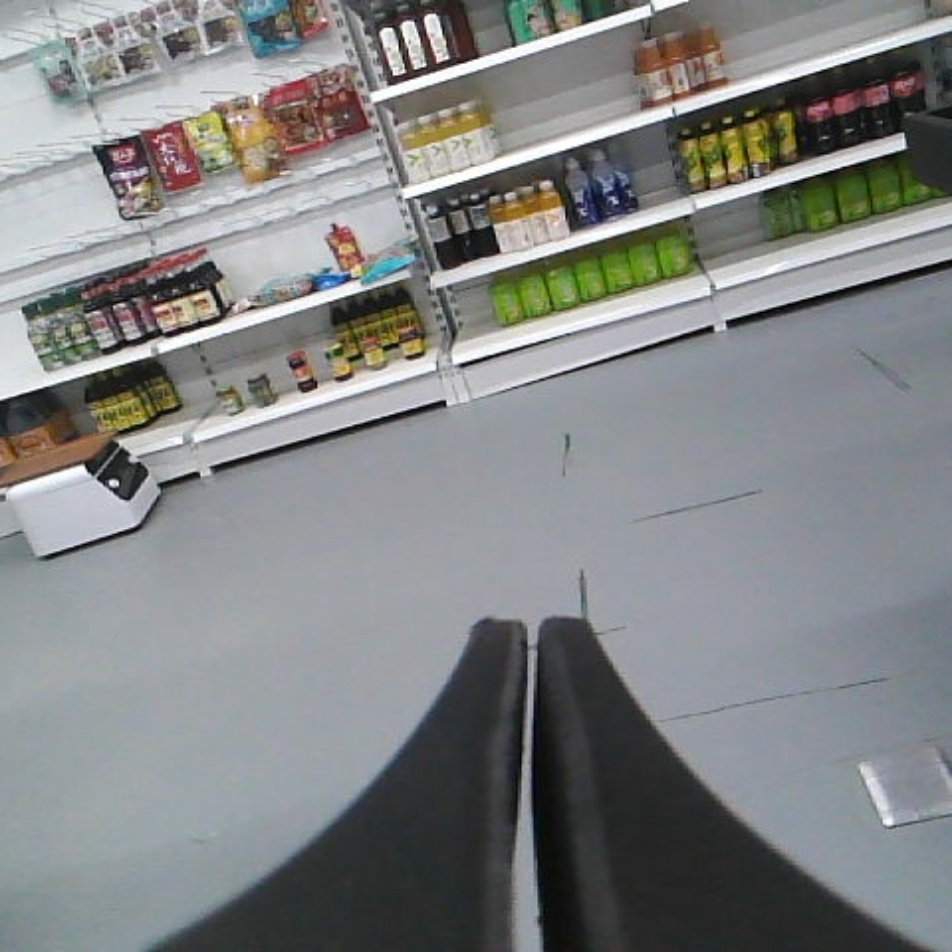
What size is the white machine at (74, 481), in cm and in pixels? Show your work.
Real size ≈ 32.2 cm
Edges: (61, 447), (95, 538)
Apparent size = √((95 - 61)² + (538 - 447)²) = 97 px
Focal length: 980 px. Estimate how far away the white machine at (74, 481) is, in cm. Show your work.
Distance = focal length · real size / apparent size = 980 · 32.2 / 97 = 325.3 cm
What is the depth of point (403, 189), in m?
3.128
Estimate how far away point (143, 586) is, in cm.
268.3
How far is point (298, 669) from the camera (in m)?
2.035
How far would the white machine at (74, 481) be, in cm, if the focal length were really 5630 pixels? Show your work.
Distance = focal length · real size / apparent size = 5630 · 32.2 / 97 = 1868.9 cm
